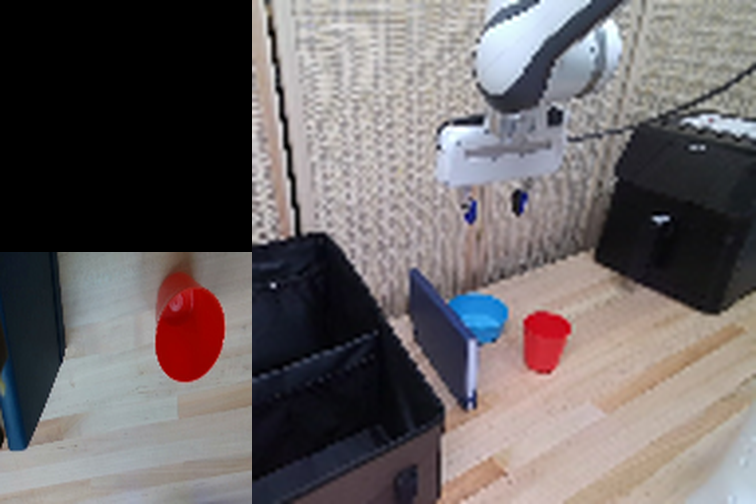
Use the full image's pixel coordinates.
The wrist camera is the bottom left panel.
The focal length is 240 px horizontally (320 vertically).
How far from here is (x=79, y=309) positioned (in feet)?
1.150

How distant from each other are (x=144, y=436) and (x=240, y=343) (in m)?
0.190

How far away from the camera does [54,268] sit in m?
0.304

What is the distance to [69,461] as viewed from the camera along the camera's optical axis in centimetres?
44.3

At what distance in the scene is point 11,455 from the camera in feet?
1.428

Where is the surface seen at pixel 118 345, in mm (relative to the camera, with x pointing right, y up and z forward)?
(-11, 36, 367)

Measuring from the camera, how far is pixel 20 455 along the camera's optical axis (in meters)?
0.436

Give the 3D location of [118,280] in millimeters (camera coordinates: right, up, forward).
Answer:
(-10, 100, 336)

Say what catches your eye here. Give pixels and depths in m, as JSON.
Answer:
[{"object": "red cup", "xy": [192, 333], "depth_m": 0.337}]

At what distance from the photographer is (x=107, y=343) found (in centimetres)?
36.6

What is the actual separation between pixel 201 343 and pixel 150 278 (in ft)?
0.316

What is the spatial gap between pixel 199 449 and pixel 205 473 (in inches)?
1.77

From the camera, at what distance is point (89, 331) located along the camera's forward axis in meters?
0.361

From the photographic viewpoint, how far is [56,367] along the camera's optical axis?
313mm

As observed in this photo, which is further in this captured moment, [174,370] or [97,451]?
[97,451]

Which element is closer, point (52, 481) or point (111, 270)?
point (111, 270)

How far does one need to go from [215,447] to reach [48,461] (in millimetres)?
299
